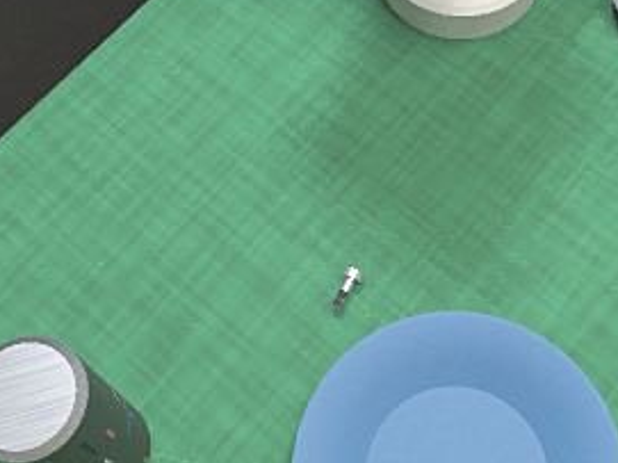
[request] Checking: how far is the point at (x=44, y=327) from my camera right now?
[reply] 61.7 cm
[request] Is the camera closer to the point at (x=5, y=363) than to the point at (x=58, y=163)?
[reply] yes
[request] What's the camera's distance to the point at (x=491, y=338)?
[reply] 57.7 cm
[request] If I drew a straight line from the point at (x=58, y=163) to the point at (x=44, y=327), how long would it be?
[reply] 10.1 cm
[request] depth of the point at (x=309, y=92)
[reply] 65.5 cm
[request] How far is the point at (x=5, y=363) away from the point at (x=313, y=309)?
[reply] 19.0 cm
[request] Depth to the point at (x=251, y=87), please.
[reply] 66.0 cm
